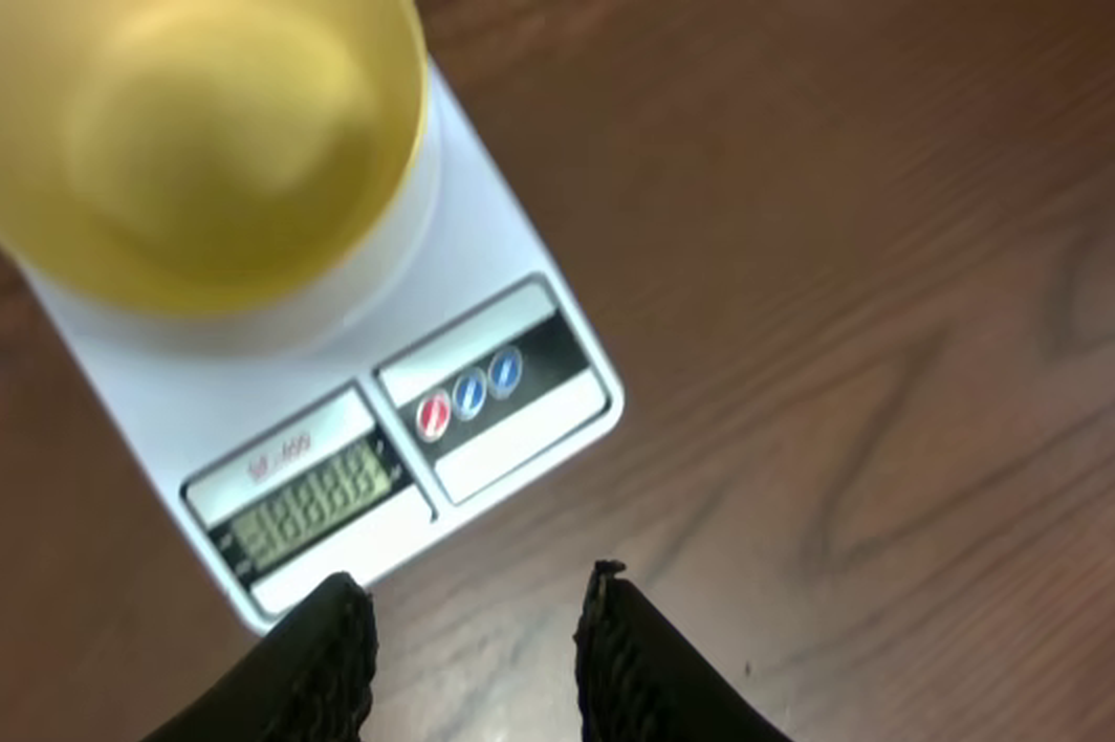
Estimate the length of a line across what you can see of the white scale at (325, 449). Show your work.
True size ~ 15.0 cm
Opposite edges: (141, 462), (530, 227)
Size in pixels = sqrt((530 - 141)**2 + (462 - 227)**2) = 454 px
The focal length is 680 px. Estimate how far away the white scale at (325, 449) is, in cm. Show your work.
Distance = focal length * true size / size in pixels = 680 * 15.0 / 454 = 22.5 cm
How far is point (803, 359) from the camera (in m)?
0.267
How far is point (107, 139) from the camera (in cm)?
20.0
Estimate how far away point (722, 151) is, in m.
0.269
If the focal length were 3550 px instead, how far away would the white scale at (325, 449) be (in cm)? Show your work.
Distance = focal length * true size / size in pixels = 3550 * 15.0 / 454 = 117.3 cm
